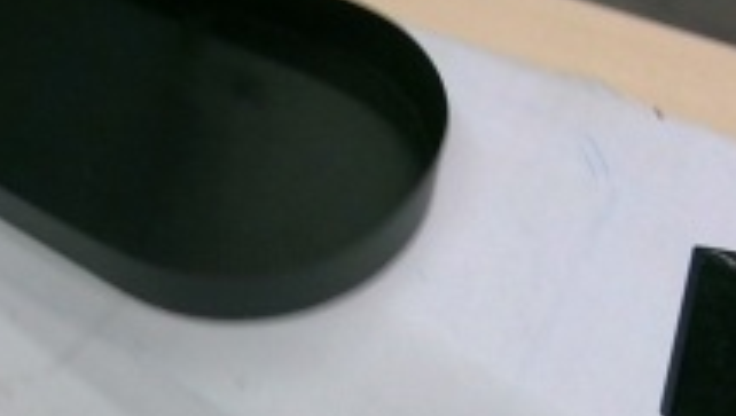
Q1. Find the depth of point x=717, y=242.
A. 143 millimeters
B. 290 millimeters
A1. B

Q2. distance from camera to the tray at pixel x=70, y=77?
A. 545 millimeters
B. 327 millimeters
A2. B

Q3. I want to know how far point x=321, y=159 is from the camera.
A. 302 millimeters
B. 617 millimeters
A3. A

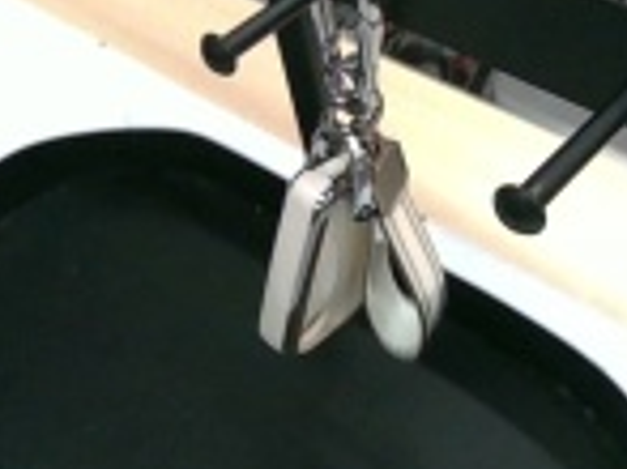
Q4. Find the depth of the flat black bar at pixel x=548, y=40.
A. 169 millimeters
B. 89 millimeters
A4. A

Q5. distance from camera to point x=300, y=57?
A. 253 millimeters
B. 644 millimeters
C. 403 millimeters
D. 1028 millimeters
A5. A

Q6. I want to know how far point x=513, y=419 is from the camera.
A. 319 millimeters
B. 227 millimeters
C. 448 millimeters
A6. A

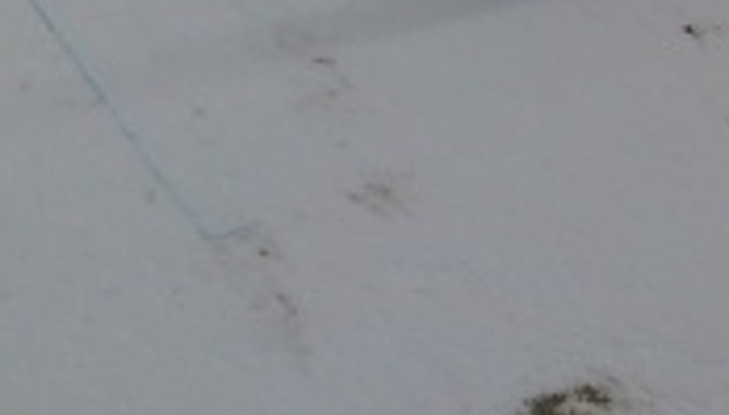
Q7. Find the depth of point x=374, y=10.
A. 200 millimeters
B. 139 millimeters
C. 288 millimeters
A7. C

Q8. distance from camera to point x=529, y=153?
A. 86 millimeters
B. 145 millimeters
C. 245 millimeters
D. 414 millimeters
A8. C

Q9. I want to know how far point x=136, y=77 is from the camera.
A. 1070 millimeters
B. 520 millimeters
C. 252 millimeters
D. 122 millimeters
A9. C

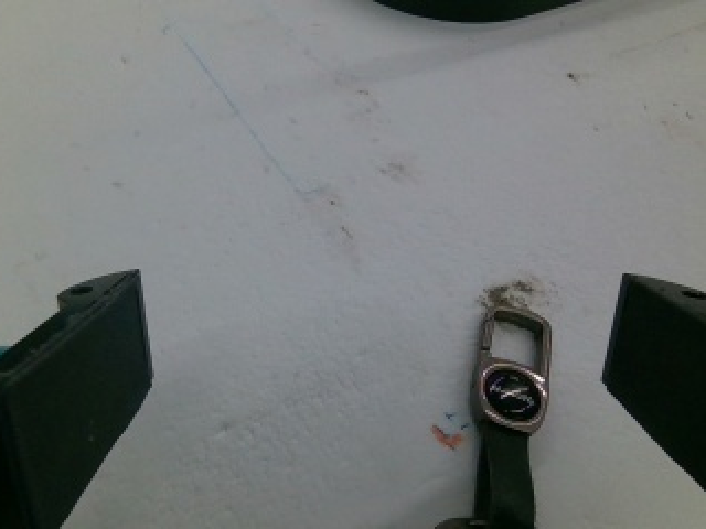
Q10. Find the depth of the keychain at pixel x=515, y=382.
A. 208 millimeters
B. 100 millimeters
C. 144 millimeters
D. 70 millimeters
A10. C

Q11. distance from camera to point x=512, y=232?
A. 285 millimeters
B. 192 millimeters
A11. B

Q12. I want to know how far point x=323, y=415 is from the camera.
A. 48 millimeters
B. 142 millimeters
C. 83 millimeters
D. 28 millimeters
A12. B

